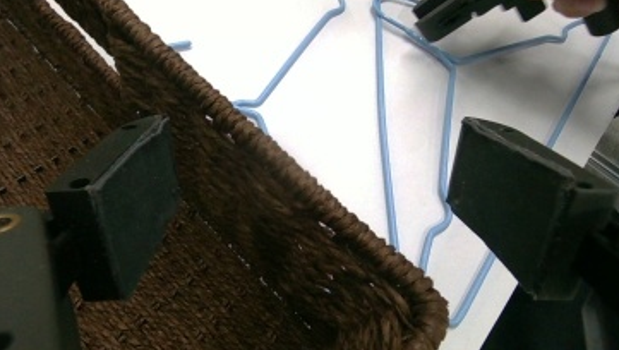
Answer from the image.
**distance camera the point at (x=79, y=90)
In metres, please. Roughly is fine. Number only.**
0.22

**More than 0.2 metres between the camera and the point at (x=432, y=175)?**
yep

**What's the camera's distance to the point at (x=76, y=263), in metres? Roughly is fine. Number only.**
0.07

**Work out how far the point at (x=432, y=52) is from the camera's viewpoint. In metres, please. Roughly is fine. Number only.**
0.34

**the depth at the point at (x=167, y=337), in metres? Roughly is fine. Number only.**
0.18

